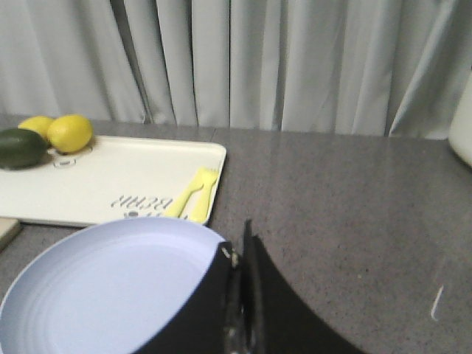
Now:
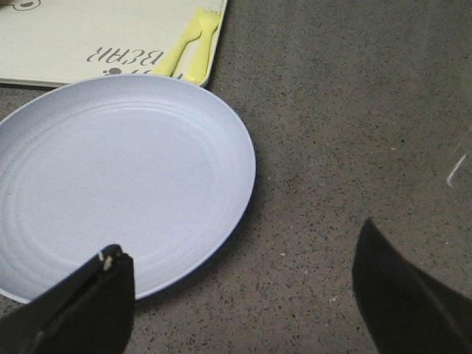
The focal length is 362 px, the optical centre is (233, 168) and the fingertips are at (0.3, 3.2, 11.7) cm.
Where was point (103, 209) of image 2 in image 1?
[118, 325]
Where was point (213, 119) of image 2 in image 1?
[212, 250]
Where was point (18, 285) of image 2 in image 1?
out of view
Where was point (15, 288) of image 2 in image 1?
out of view
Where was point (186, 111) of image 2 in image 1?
[189, 245]
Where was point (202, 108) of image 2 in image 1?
[203, 242]
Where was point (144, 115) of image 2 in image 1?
[155, 248]
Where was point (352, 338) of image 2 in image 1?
out of view
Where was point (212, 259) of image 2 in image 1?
out of view
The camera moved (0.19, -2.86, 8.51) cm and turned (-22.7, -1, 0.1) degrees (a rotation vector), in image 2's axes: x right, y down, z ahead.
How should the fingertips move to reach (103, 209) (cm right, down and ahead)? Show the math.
In image 1: (118, 325)
Lens distortion: small
Corrected for the turn = (118, 325) rotated by (22.7, 1, -0.1) degrees = (134, 173)
Parallax in y = 173 − 209 = -36 px
Pixels from centre = 173 − 168 = 5 px
Depth = (focal length × move down − pixels from centre × move ahead) ÷ parallax = (362 × (-2.86) − 5 × 8.51) ÷ (-36) = (-1035.32 − 42.55) ÷ (-36) = -1077.87 ÷ (-36) = 29.9 cm
Right of the camera = (x − centre x) × depth ÷ focal length = (103 − 233) × 29.9 ÷ 362 = -10.7 cm
Down from the camera = (y − centre y) × depth ÷ focal length = (209 − 168) × 29.9 ÷ 362 = 3.4 cm
From the fingertips = (right, down, depth) − fingertips = (-10.7, 3.4, 29.9) − (0.3, 3.2, 11.7) = (-11.0, 0.2, 18.2) cm
Would closing now pinch that exact spot? no
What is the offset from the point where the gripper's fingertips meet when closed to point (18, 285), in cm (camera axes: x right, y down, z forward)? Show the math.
In image 1: out of view, so can't triangulate
Estimated depth ≈ 24.4 cm
Right of the camera ≈ -14.3 cm
Down from the camera ≈ 7.8 cm
From the fingertips = (right, down, depth) − fingertips = (-14.3, 7.8, 24.4) − (0.3, 3.2, 11.7) = (-14.6, 4.6, 12.7) cm
Would closing now pinch that exact spot? no
